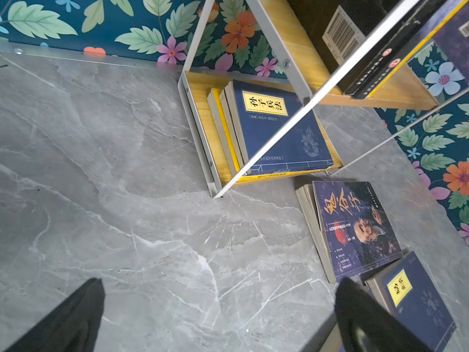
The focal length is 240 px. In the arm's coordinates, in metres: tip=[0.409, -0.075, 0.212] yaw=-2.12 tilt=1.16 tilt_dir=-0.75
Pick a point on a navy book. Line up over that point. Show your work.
Navy book: at (266, 106)
Where the gripper would land: (137, 329)
Error right in the picture ≈ 0.126 m
Error up in the picture ≈ 0.262 m
Picture right, in the arm's axes = (cos(yaw), sin(yaw)) = (cos(-2.12), sin(-2.12)) = (-0.522, -0.853)
Picture up, in the arm's axes = (-sin(yaw), cos(yaw)) = (0.853, -0.522)
Move = error right × picture right + error up × picture up = 0.126 × (-0.522, -0.853) + 0.262 × (0.853, -0.522) = (0.158, -0.244) m
Goal = tip + move = (0.409, -0.075) + (0.158, -0.244) = (0.567, -0.319) m
Length of the move = √(0.158² + (-0.244)²) = 0.291 m
Lined up before the move (within 0.02 m)? 0.291 ≥ 0.02, so no
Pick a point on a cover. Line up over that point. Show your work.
Cover: at (362, 241)
Where the gripper would land: (137, 329)
Error right in the picture ≈ 0.373 m
Error up in the picture ≈ 0.128 m
Picture right, in the arm's axes = (cos(yaw), sin(yaw)) = (cos(-2.12), sin(-2.12)) = (-0.522, -0.853)
Picture up, in the arm's axes = (-sin(yaw), cos(yaw)) = (0.853, -0.522)
Move = error right × picture right + error up × picture up = 0.373 × (-0.522, -0.853) + 0.128 × (0.853, -0.522) = (-0.086, -0.385) m
Goal = tip + move = (0.409, -0.075) + (-0.086, -0.385) = (0.323, -0.460) m
Length of the move = √((-0.086)² + (-0.385)²) = 0.394 m
Lined up before the move (within 0.02 m)? 0.394 ≥ 0.02, so no
